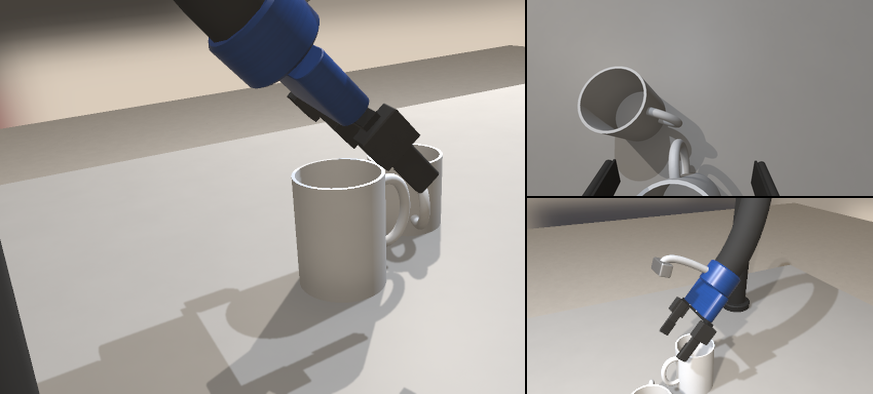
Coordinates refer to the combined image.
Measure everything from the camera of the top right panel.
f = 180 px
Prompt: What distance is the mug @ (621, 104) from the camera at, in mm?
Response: 278 mm.

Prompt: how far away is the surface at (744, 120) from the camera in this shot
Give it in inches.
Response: 10 in.

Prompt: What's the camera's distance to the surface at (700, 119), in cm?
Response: 26 cm.

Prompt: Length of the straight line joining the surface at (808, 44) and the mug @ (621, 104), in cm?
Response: 31 cm.

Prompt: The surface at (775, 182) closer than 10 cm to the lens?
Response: No.

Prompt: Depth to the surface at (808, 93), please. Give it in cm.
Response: 26 cm.

